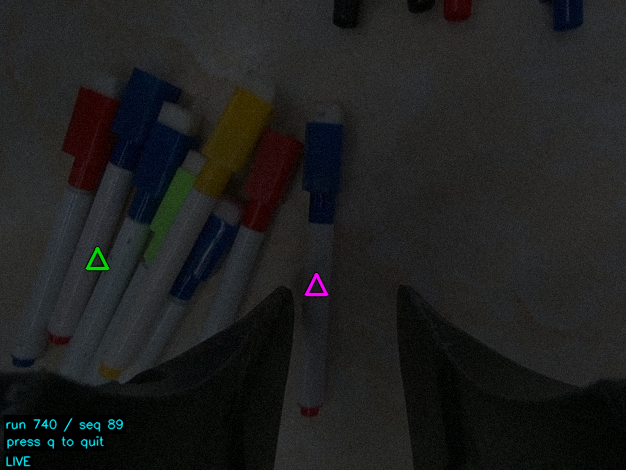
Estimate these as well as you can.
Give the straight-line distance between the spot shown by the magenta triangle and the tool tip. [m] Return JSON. {"result_m": 0.011}
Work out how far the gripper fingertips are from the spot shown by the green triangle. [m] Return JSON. {"result_m": 0.089}
